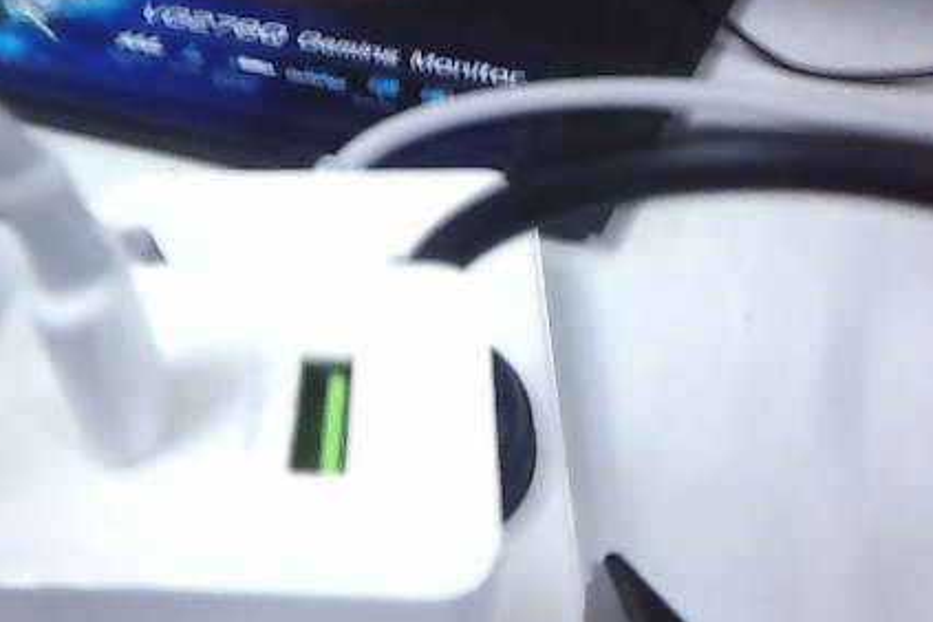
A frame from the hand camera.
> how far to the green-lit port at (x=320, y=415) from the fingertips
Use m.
The fingertips are 0.026 meters from the green-lit port at (x=320, y=415).
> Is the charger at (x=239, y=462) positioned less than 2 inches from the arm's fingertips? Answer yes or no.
Yes
